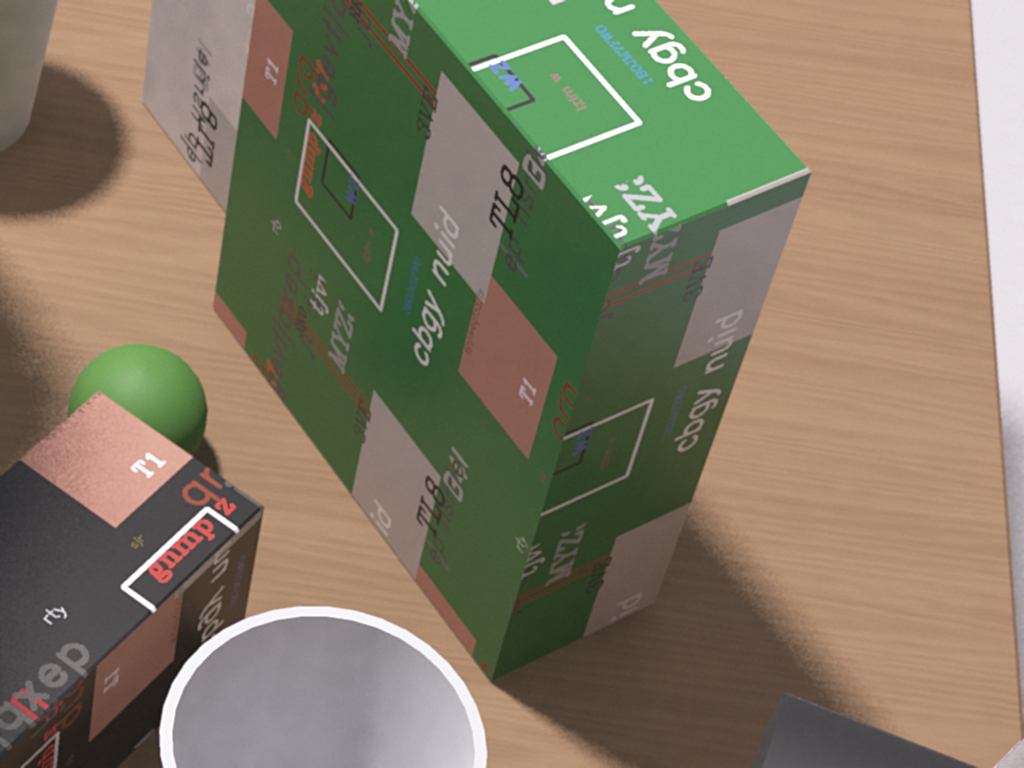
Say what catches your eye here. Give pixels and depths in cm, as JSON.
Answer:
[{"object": "box", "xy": [504, 285], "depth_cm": 76.9}]

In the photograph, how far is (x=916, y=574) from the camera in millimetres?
919

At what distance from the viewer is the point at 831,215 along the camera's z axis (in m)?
1.015

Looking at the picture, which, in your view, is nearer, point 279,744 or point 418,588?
point 279,744

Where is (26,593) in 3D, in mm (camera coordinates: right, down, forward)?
(-131, 57, 770)

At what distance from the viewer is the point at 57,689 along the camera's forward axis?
2.468 ft

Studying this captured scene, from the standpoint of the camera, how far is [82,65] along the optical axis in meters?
0.999

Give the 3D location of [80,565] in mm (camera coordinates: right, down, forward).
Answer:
(-118, 50, 778)

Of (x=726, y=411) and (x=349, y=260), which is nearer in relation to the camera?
(x=349, y=260)

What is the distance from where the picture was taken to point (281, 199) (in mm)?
866

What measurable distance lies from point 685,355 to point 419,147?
92 millimetres

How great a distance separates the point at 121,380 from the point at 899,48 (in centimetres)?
36.5

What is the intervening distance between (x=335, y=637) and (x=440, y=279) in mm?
106

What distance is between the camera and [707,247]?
740 mm

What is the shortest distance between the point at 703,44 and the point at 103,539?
1.219 ft

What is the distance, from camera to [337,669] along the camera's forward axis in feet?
2.545

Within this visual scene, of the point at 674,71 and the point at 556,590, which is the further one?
the point at 556,590

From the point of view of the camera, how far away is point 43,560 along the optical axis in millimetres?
777
